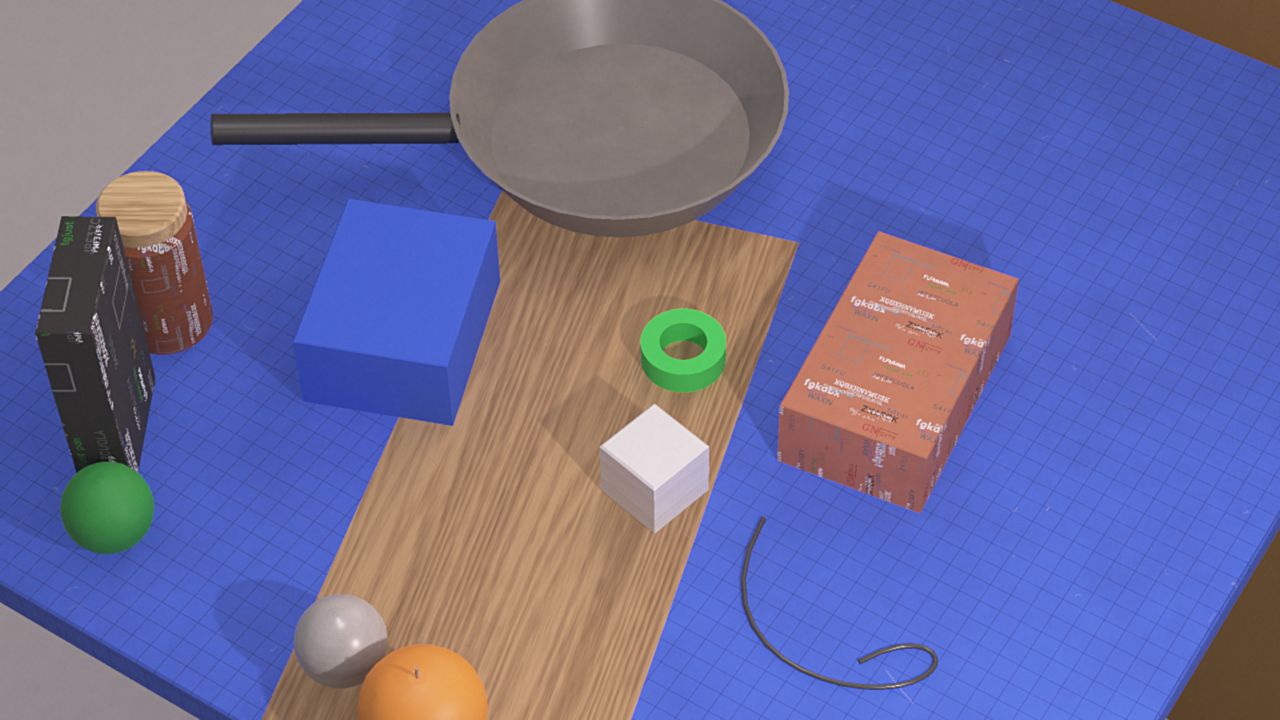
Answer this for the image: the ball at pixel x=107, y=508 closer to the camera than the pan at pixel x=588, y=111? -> Yep
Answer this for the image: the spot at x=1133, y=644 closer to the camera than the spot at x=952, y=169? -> Yep
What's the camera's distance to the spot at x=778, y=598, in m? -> 1.65
